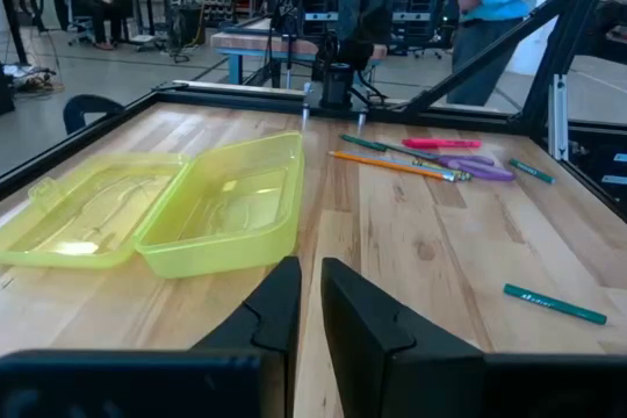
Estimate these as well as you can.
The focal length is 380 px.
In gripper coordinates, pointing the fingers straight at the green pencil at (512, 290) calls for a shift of 19.6 cm right and 12.4 cm down.
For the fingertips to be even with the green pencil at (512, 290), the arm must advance 19.3 cm.
